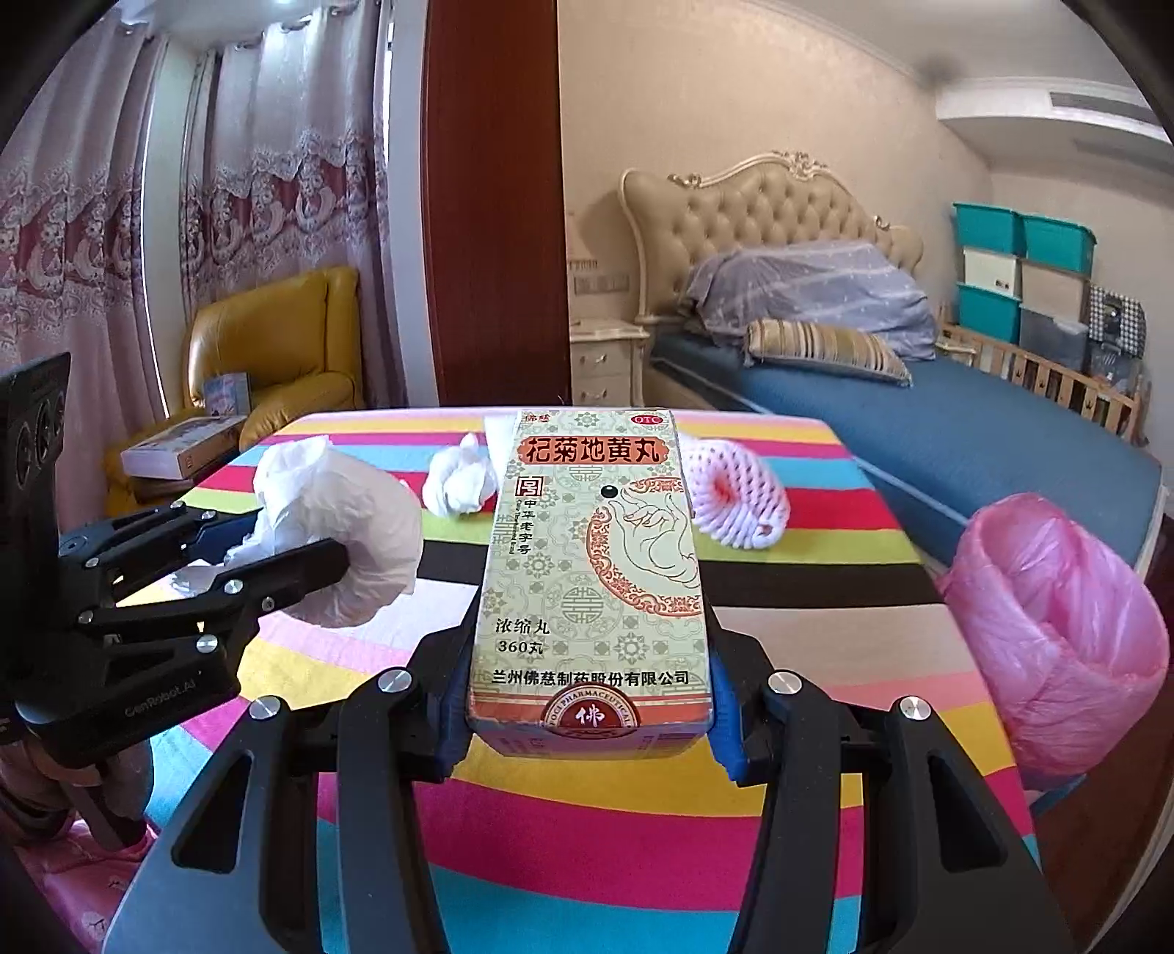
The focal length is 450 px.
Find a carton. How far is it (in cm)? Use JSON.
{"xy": [588, 643], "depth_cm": 9.1}
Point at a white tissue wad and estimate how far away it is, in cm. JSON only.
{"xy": [315, 492], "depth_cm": 14.0}
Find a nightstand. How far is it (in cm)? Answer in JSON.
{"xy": [605, 346], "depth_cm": 174.3}
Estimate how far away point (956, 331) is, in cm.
242.1
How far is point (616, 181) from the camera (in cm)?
176.2
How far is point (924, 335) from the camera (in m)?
1.682
